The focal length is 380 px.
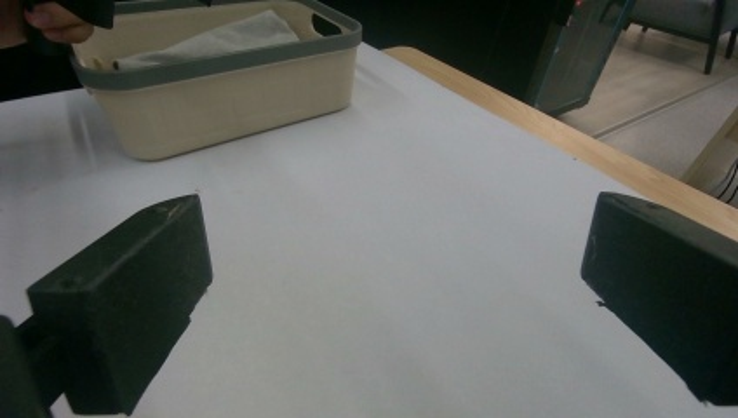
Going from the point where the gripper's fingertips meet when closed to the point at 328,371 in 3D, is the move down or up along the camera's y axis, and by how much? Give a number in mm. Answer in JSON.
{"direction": "down", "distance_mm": 87}

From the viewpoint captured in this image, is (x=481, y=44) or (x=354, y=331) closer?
(x=354, y=331)

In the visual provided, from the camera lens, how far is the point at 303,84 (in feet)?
1.28

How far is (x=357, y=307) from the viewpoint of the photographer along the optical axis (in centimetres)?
25.0

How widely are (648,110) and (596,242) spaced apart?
2.69m

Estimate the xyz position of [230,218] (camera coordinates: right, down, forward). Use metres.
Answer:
(-0.111, 0.008, 0.304)

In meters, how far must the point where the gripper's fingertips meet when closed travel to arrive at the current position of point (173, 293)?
0.06

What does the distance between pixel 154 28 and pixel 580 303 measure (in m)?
0.52

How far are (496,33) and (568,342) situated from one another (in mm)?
1365

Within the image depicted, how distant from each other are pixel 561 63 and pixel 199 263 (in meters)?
1.84

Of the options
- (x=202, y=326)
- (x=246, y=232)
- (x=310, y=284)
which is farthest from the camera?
(x=246, y=232)

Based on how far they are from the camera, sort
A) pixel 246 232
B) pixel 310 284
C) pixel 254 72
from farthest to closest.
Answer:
pixel 254 72
pixel 246 232
pixel 310 284

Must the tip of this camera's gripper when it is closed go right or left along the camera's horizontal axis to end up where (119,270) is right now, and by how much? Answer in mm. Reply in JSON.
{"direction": "left", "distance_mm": 49}

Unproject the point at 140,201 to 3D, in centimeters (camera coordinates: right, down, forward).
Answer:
(-19.0, -0.6, 31.3)

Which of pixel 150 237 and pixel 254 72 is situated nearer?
pixel 150 237

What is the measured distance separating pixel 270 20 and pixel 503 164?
0.35 metres

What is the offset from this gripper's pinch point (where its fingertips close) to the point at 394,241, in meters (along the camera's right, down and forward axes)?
(0.011, 0.019, 0.184)

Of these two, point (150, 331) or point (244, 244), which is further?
point (244, 244)

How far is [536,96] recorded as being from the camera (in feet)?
5.21

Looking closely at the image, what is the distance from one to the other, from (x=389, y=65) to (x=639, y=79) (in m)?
2.77

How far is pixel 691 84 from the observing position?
2529mm

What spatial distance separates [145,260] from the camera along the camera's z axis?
0.07 meters

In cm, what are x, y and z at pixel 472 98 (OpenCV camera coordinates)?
(15.0, -15.8, 54.4)

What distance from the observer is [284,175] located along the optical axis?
1.152 feet

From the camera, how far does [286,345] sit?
0.23 meters

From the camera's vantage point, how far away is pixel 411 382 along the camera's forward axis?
214mm

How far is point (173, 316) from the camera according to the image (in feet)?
0.24
